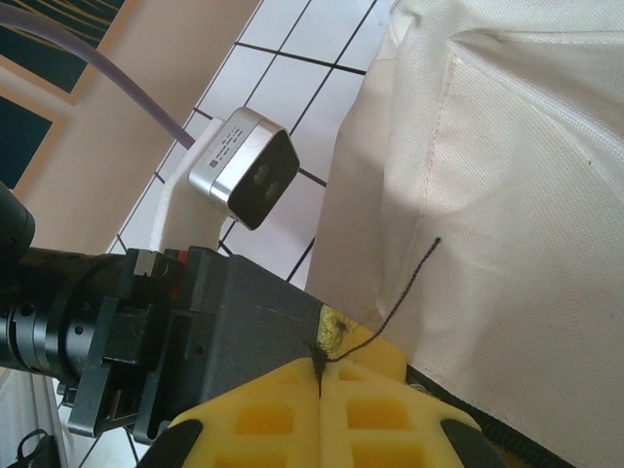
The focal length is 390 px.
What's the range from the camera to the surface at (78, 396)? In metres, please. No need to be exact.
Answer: Maybe 0.12 m.
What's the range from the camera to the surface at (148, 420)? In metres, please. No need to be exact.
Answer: Maybe 0.12 m.
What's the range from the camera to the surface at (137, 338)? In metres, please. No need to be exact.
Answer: Maybe 0.12 m.
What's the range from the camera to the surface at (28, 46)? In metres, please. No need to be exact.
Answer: Maybe 0.44 m.
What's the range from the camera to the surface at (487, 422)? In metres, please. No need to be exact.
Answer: Maybe 0.15 m.
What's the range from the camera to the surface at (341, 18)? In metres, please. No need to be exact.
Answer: Maybe 0.38 m.
